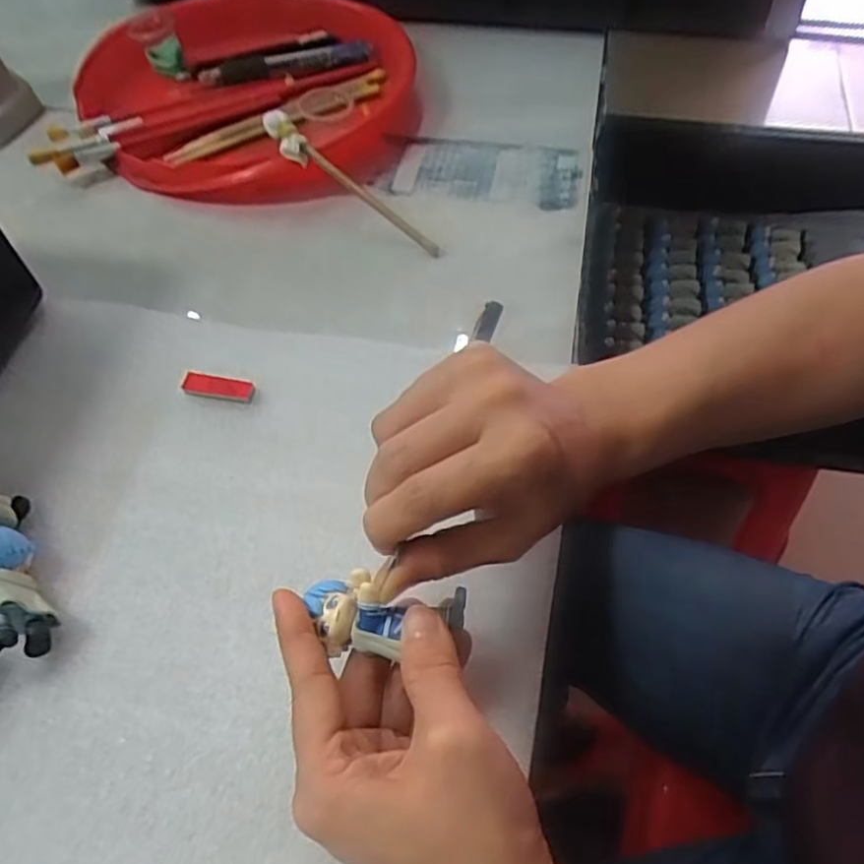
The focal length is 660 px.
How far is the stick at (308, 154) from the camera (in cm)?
43.3
